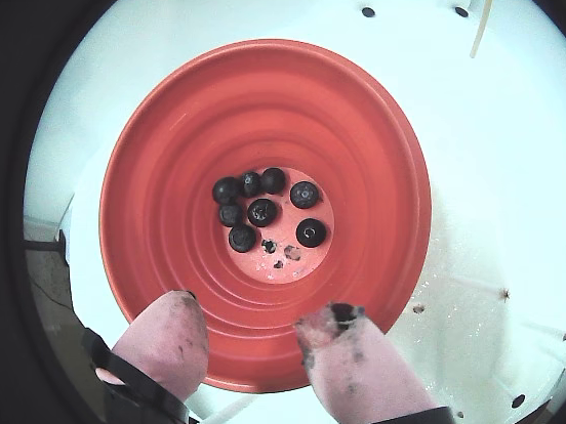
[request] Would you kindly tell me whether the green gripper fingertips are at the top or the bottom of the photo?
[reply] At the bottom, though they're pinkish, not green.
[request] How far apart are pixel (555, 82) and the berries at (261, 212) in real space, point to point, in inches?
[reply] Pixel (555, 82) and the berries at (261, 212) are 6.5 inches apart.
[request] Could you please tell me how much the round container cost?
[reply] I'm sorry, but the photo can't show what the container cost.
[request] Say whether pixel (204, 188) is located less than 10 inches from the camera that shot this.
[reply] Yes
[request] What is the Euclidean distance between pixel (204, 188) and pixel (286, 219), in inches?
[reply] Between pixel (204, 188) and pixel (286, 219), the distance is 2.0 inches.
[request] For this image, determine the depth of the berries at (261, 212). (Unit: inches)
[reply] Measured from the camera, the berries at (261, 212) is 8.4 inches away.
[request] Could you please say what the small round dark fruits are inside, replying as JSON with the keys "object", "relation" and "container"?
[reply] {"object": "small round dark fruits", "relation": "in", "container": "red bowl"}
